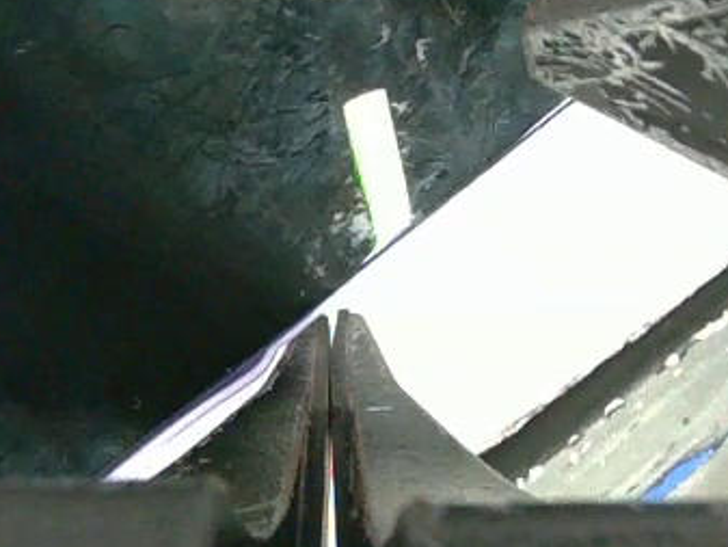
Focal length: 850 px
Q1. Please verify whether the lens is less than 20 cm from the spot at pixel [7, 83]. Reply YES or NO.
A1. YES.

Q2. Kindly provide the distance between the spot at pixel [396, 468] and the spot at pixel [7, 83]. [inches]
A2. 2.6 in.

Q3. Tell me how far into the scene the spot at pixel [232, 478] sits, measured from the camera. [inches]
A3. 3.2 in.

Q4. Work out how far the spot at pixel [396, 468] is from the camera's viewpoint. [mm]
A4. 86 mm.

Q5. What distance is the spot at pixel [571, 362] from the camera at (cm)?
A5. 21.6 cm.

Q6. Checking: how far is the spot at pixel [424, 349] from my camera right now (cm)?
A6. 17.8 cm.

